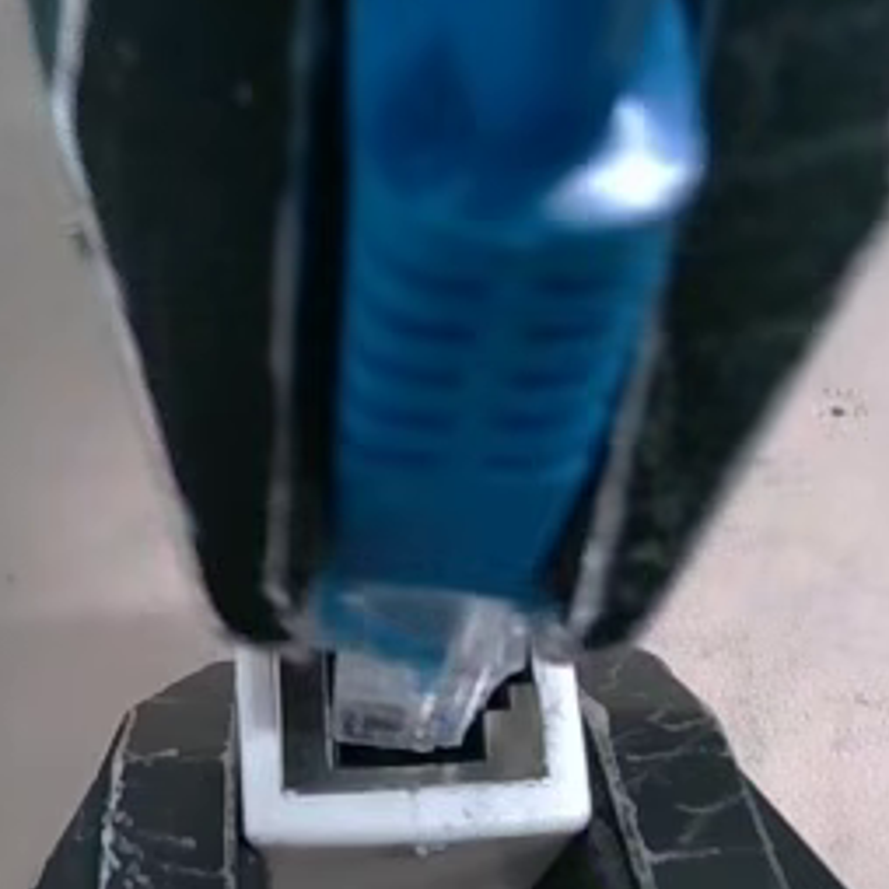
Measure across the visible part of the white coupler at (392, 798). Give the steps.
Actual size ≈ 1.9 cm
Opposite edges: (239, 798), (589, 798)
Size in pixels = 589 − 239 = 350 px
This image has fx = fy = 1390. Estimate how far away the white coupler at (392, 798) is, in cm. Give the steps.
Depth = focal length × actual size / size in pixels = 1390 × 1.9 / 350 = 7.5 cm
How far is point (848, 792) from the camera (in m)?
0.095
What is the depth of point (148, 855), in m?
0.071
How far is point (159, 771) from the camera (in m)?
0.076
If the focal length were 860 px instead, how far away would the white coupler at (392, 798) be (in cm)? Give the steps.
Depth = focal length × actual size / size in pixels = 860 × 1.9 / 350 = 4.7 cm
